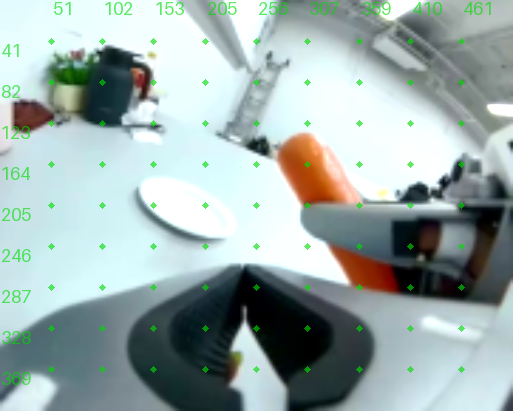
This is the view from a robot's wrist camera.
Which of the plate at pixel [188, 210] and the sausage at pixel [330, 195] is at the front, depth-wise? The sausage
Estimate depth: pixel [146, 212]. 27.7 centimeters
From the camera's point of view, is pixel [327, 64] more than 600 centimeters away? No
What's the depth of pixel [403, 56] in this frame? 243.8 centimeters
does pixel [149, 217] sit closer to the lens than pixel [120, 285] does No
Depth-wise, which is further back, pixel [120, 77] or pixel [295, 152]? Pixel [120, 77]
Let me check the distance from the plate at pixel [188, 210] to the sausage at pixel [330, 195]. 24.2 centimeters
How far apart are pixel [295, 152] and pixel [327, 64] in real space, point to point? 391.7 centimeters
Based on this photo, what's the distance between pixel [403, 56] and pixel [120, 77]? 413.1 centimeters
